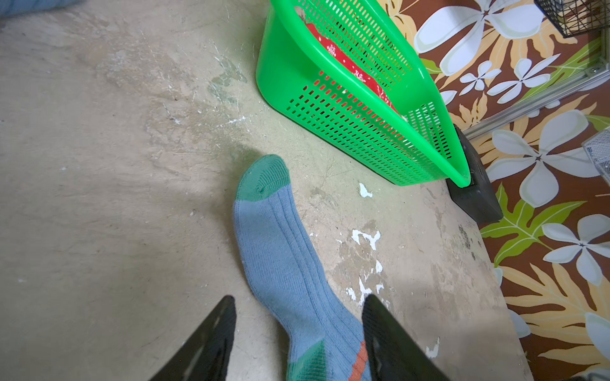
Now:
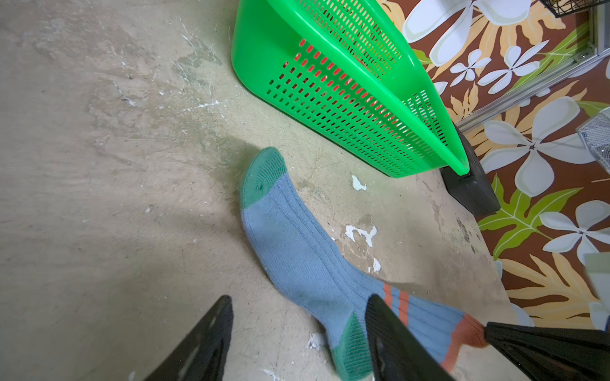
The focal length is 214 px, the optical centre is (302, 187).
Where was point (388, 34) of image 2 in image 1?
[398, 46]
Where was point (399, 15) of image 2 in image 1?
[411, 27]
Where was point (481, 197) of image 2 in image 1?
[484, 205]
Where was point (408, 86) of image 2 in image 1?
[416, 97]
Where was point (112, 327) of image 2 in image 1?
[169, 306]
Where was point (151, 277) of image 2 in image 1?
[195, 269]
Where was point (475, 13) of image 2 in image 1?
[486, 27]
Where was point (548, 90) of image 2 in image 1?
[558, 103]
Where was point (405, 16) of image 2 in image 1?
[417, 28]
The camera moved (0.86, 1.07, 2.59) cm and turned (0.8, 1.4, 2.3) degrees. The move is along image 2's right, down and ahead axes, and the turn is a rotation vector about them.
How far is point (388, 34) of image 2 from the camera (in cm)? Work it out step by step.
Same point in image 1: (398, 46)
Lens distortion: small, but non-square pixels can throw off triangulation
Estimated depth ≈ 37.4 cm
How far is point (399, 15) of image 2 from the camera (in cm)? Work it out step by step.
Same point in image 1: (411, 27)
Lens distortion: small, but non-square pixels can throw off triangulation
Estimated depth ≈ 45.5 cm
